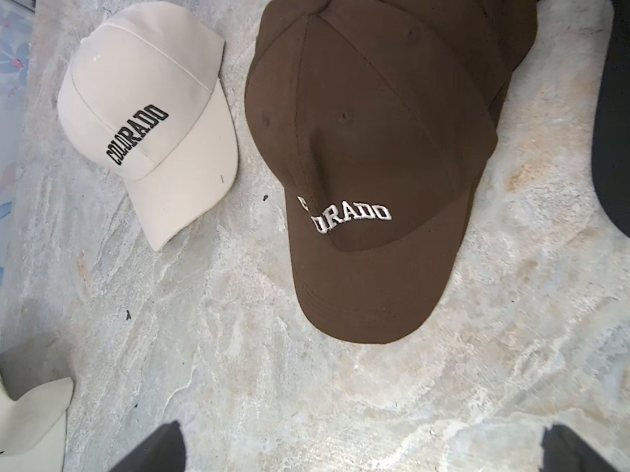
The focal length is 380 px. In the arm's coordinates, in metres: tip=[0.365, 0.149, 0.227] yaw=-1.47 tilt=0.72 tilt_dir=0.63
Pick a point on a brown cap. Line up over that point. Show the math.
Brown cap: at (372, 129)
Where the gripper would land: (483, 341)
Offset right in the image ≈ -0.039 m
Offset up in the image ≈ 0.118 m
Image right, in the arm's axes = (cos(yaw), sin(yaw)) = (cos(-1.47), sin(-1.47)) = (0.101, -0.995)
Image up, in the arm's axes = (-sin(yaw), cos(yaw)) = (0.995, 0.101)
Move = offset right × image right + offset up × image up = -0.039 × (0.101, -0.995) + 0.118 × (0.995, 0.101) = (0.113, 0.051) m
Goal = tip + move = (0.365, 0.149) + (0.113, 0.051) = (0.478, 0.200) m
Length of the move = √(0.113² + 0.051²) = 0.124 m
Lined up before moving (within 0.02 m)? 0.124 ≥ 0.02, so no
